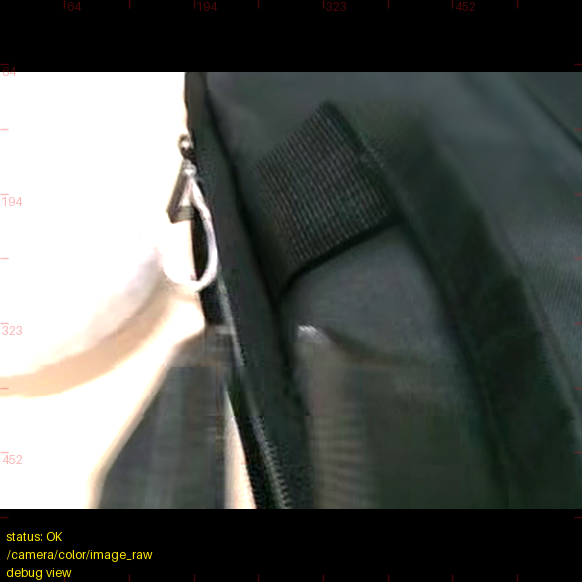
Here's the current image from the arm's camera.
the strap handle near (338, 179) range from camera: 6in
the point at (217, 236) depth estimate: 7in
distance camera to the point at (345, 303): 6in
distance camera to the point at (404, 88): 7in
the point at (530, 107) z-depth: 7in
